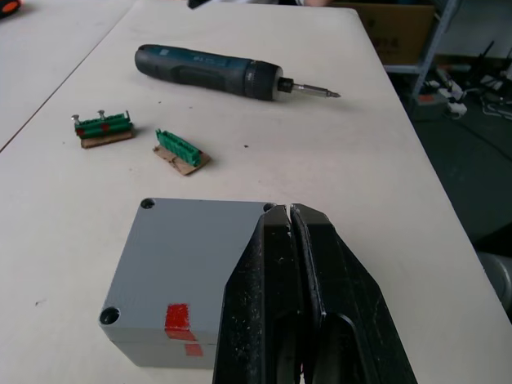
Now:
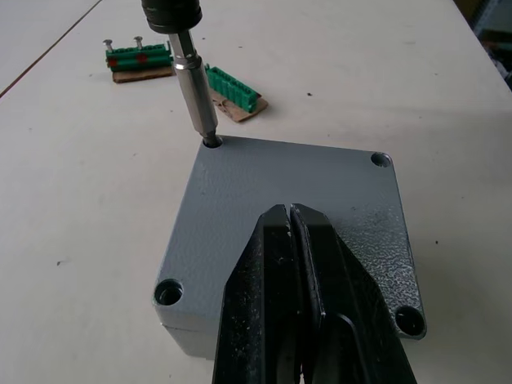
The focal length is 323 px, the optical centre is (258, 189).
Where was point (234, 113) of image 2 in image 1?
[182, 167]
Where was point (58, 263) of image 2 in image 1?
[36, 304]
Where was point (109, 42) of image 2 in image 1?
[77, 116]
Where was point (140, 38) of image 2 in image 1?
[102, 111]
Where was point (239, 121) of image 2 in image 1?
[186, 174]
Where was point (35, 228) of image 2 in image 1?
[17, 278]
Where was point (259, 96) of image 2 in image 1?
[201, 152]
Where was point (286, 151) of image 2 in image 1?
[200, 208]
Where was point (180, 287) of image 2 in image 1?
[118, 311]
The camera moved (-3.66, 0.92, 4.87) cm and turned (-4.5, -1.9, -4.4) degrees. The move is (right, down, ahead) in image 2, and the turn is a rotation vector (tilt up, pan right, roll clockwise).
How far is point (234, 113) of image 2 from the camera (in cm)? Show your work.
In image 1: (182, 167)
Lens distortion: small
With the camera's turn undone = (182, 167) rotated by (4.5, 1.9, 4.4) degrees = (195, 136)
Shift in x = 195 - 234 = -39 px
Pixels from centre = 195 - 258 = -63 px
Depth = (focal length * move right - pixels from centre * move ahead) / shift = (323 * (-3.66) - (-63) * 4.87) / (-39) = (-1182.18 - (-306.81)) / (-39) = -875.37 / (-39) = 22.4 cm
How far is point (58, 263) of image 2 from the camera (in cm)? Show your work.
In image 1: (36, 304)
Lens distortion: small
With the camera's turn undone = (36, 304) rotated by (4.5, 1.9, 4.4) degrees = (49, 258)
Shift in x = 49 - 58 = -9 px, too small to triangulate
Depth ≈ 15.3 cm
